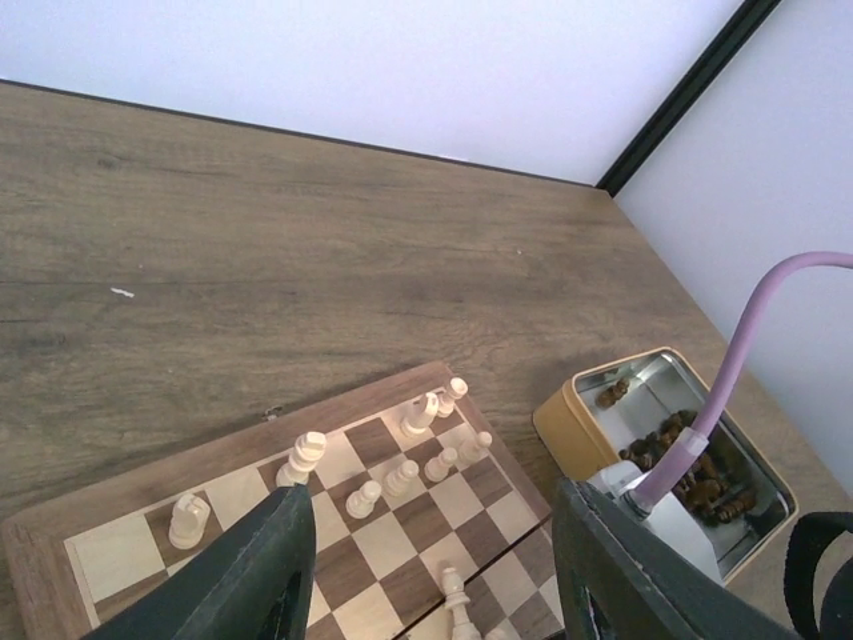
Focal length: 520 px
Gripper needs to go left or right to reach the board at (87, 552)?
left
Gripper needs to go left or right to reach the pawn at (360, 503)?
left
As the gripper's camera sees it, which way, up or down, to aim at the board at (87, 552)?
down
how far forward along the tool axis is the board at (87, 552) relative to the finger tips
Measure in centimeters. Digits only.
10
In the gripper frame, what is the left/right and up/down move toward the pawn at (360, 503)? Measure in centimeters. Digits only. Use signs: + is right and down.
[-4, 15]
